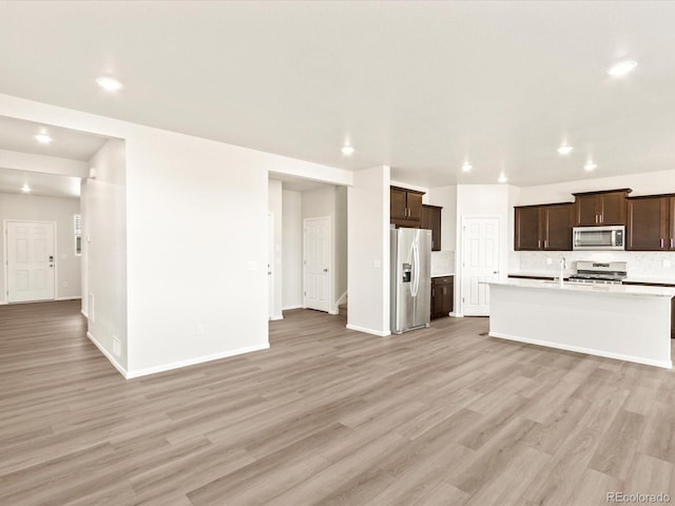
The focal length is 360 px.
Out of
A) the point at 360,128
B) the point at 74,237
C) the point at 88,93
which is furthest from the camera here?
the point at 74,237

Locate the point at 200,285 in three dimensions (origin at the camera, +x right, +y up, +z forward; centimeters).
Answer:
(-169, -40, 447)

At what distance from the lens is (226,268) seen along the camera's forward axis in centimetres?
471

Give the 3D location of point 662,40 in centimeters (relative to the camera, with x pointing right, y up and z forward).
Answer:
(204, 133, 227)

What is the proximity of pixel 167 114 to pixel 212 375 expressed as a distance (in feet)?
9.26

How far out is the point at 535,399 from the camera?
3.48 meters

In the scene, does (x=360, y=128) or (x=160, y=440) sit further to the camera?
(x=360, y=128)

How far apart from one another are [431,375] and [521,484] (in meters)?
1.86

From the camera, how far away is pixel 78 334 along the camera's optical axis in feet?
19.6

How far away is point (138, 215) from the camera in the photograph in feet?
13.1

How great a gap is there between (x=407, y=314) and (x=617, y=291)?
2.90m

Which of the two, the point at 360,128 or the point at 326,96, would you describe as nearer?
the point at 326,96

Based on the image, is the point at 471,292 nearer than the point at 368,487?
No

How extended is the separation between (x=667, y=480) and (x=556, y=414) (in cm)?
91

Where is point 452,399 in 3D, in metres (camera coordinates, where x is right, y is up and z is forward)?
(1.11, -1.40, 3.47)

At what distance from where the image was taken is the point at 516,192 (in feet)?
25.5

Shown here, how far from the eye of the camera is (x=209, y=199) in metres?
4.53

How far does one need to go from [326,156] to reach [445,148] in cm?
167

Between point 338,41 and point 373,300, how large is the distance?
170 inches

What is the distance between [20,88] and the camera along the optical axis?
303 centimetres

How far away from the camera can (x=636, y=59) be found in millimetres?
2518

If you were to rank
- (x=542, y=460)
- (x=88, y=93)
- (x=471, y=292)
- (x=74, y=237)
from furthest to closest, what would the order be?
1. (x=74, y=237)
2. (x=471, y=292)
3. (x=88, y=93)
4. (x=542, y=460)

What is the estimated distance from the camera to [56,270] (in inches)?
388
